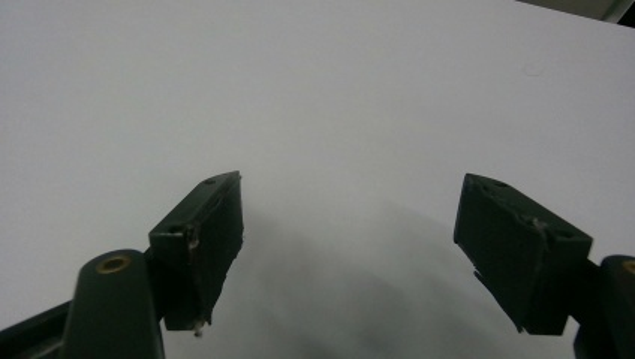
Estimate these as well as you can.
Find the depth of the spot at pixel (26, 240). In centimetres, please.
around 12.8 centimetres
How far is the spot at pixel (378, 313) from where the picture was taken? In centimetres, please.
around 12.3 centimetres
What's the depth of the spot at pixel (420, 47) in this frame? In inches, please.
around 10.0 inches
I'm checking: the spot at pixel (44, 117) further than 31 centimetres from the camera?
no
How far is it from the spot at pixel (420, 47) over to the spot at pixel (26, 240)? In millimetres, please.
around 267 millimetres
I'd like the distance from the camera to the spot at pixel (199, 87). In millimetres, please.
around 197 millimetres
